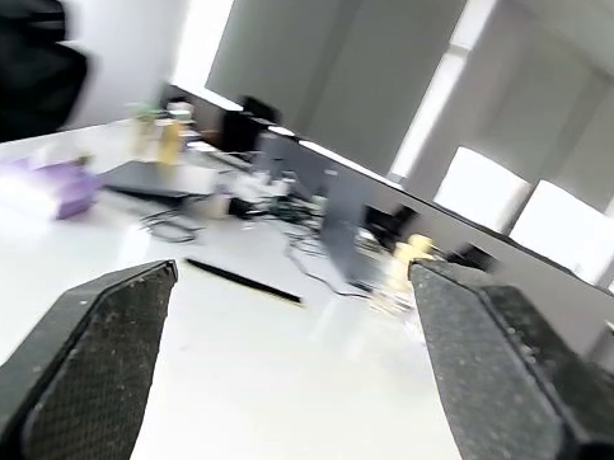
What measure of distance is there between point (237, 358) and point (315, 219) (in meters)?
0.911

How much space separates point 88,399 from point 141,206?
2.447 ft

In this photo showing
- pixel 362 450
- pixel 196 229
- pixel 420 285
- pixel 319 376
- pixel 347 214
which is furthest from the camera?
pixel 347 214

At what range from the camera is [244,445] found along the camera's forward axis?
1.087 ft

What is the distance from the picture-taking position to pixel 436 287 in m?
0.087

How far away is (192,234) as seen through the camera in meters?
0.744

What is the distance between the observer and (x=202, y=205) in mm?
884

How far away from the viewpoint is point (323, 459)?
1.192ft

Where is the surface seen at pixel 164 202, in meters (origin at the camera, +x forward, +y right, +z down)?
(0.830, -0.313, -0.060)

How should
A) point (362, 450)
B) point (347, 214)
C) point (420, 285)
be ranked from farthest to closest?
1. point (347, 214)
2. point (362, 450)
3. point (420, 285)

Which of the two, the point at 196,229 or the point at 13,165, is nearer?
the point at 13,165

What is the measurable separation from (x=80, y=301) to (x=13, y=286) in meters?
0.399

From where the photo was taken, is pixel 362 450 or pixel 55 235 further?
pixel 55 235

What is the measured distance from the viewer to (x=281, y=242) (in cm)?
98.9

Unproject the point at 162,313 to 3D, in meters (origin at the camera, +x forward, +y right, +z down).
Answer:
(0.092, -0.035, 0.020)

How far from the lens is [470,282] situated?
0.077 metres

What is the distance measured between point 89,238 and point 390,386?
1.592ft

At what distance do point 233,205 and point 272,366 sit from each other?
0.615 m

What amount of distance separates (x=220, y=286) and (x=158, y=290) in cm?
52.0

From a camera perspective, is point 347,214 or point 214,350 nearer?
point 214,350

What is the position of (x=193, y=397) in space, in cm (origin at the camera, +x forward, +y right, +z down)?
(35.4, -10.7, 15.8)

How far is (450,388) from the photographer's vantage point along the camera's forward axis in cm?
8.0

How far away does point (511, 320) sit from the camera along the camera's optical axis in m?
0.066
